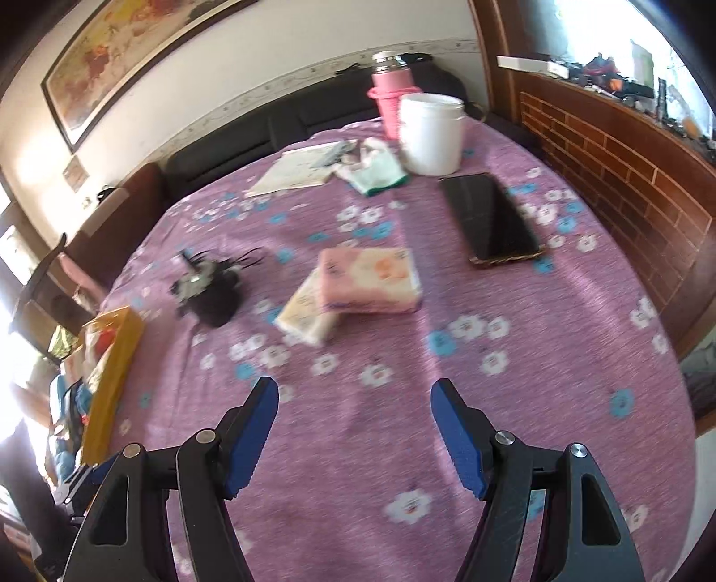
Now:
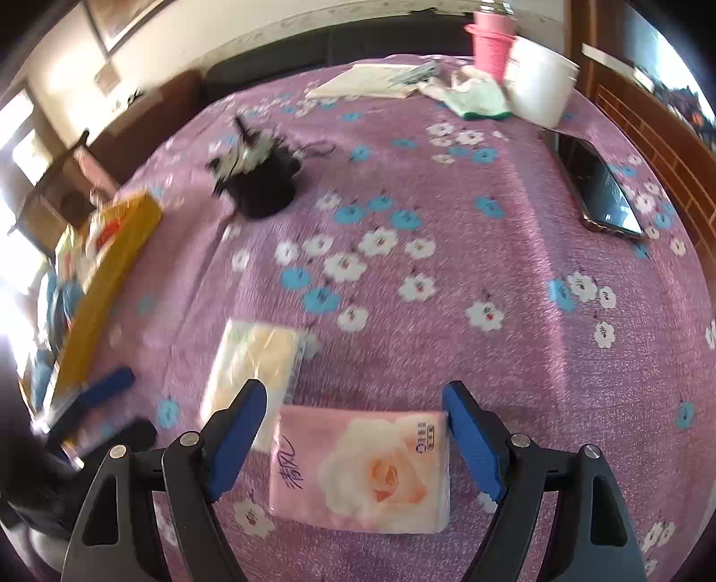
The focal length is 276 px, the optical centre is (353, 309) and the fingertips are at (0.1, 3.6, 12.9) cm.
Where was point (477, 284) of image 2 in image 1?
[370, 351]
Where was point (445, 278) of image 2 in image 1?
[346, 352]
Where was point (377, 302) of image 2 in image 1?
[299, 379]
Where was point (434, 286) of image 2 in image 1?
[338, 359]
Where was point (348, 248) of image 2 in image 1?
[277, 341]
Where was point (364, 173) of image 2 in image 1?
[287, 274]
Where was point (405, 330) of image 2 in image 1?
[317, 397]
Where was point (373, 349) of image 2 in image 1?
[297, 414]
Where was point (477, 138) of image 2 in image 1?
[376, 214]
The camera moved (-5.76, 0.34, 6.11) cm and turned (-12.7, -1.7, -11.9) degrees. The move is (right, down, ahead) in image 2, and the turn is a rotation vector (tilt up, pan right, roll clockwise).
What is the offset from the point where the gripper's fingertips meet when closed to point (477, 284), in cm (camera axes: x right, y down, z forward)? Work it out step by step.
Same point in image 1: (370, 351)
Lens distortion: too large to triangulate
Depth ≈ 15.1 cm
Right of the camera ≈ 7.3 cm
Down from the camera ≈ -1.4 cm
From the fingertips = (right, down, depth) - fingertips = (7.3, -1.4, 15.1) - (0.1, 3.6, 12.9) = (7.2, -5.0, 2.2) cm
If I closed now, would that point be between the fingertips? no
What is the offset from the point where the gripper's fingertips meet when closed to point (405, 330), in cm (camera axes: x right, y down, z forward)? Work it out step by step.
Same point in image 1: (317, 397)
Lens distortion: small
With the camera's turn undone = (317, 397) rotated by (12.7, 1.7, 11.9) degrees = (316, 325)
Shift in x = 316 - 405 = -89 px
Pixels from centre = 316 - 353 = -37 px
Depth = (focal length * move right - pixels from centre * move ahead) / shift = (276 * (-5.76) - (-37) * 6.11) / (-89) = (-1589.76 - (-226.07)) / (-89) = -1363.69 / (-89) = 15.3 cm
Right of the camera = (x - centre x) * depth / focal length = (405 - 353) * 15.3 / 276 = 2.9 cm
Down from the camera = (y - centre y) * depth / focal length = (330 - 309) * 15.3 / 276 = 1.2 cm
From the fingertips = (right, down, depth) - fingertips = (2.9, 1.2, 15.3) - (0.1, 3.6, 12.9) = (2.8, -2.4, 2.4) cm
If I closed now, would that point be between the fingertips? no
